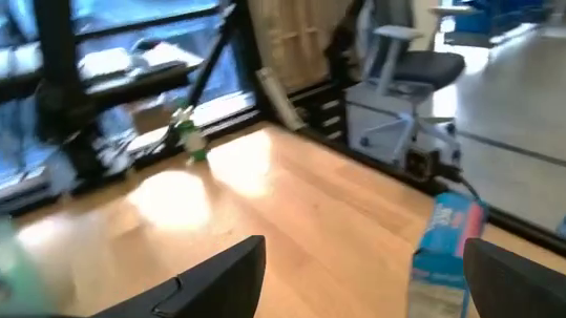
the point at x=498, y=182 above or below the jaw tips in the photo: Above
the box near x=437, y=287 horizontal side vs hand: Right
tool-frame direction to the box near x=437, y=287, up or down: Down
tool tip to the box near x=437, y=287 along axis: 9.4 centimetres
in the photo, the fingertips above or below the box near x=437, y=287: Above
